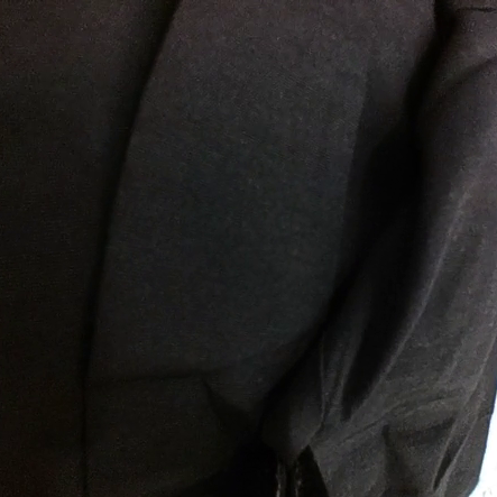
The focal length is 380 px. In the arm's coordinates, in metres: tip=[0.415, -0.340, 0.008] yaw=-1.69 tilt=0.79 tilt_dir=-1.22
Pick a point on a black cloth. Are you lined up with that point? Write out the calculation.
Black cloth: pixel (228, 224)
Where the gripper would land if lowered vertically: (287, 457)
Error right in the image ≈ -0.020 m
Error up in the image ≈ 0.062 m
Image right, in the arm's axes = (cos(yaw), sin(yaw)) = (cos(-1.69), sin(-1.69)) = (-0.119, -0.993)
Image up, in the arm's axes = (-sin(yaw), cos(yaw)) = (0.993, -0.119)
Move = error right * image right + error up * image up = -0.020 * (-0.119, -0.993) + 0.062 * (0.993, -0.119) = (0.064, 0.012) m
Target = tip + move = (0.415, -0.340) + (0.064, 0.012) = (0.479, -0.328) m
Length of the move = sqrt(0.064^2 + 0.012^2) = 0.065 m
Lined up (within 0.02 m)? 0.065 >= 0.02, so no
